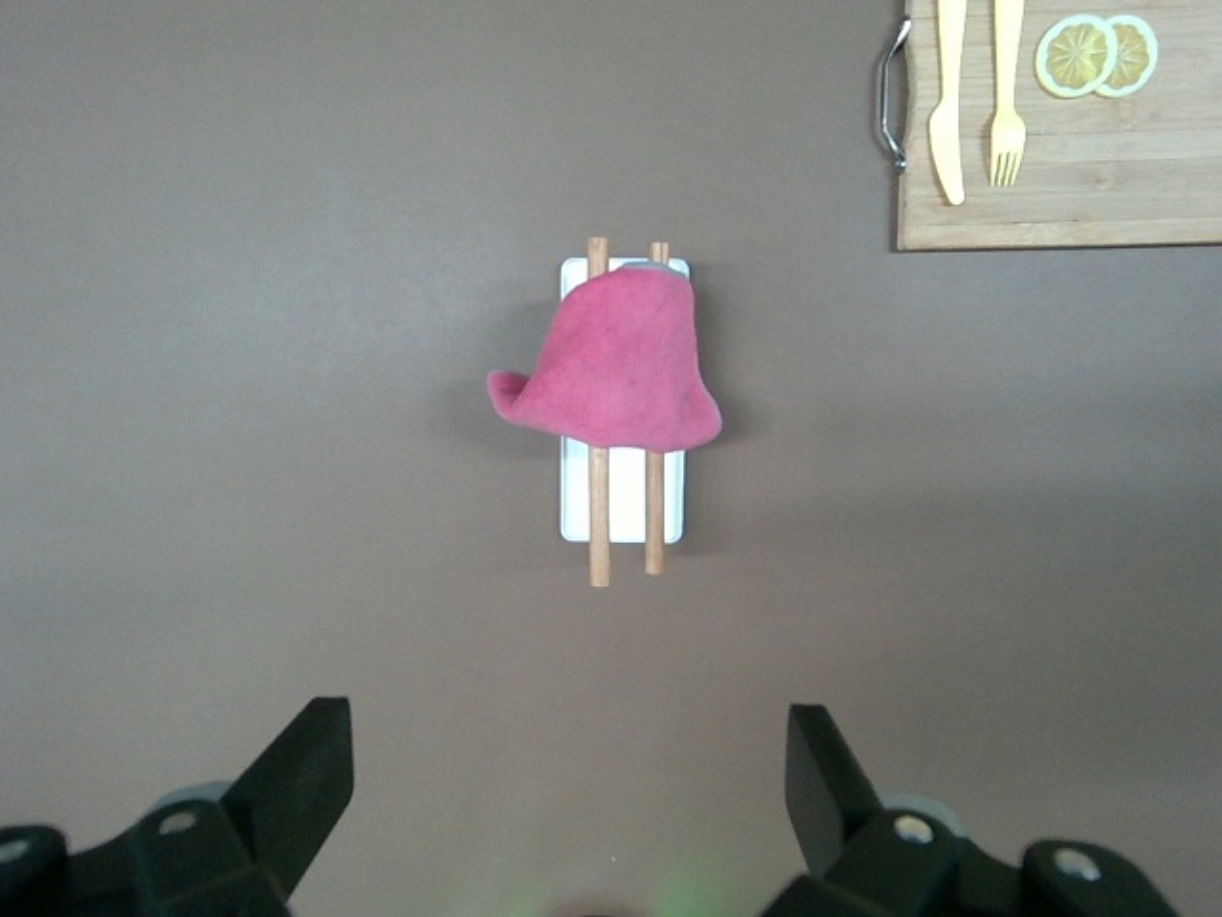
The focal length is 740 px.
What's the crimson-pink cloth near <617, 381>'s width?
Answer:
109 mm.
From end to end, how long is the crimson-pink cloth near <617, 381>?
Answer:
155 mm.
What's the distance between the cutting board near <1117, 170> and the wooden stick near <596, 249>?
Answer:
438 mm.
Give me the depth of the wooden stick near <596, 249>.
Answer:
500 mm.
